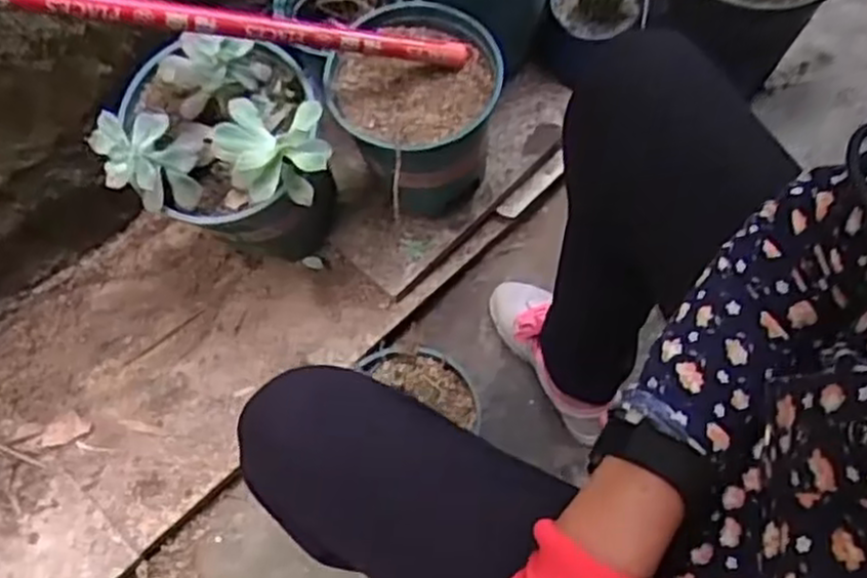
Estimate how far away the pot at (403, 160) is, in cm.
86.5
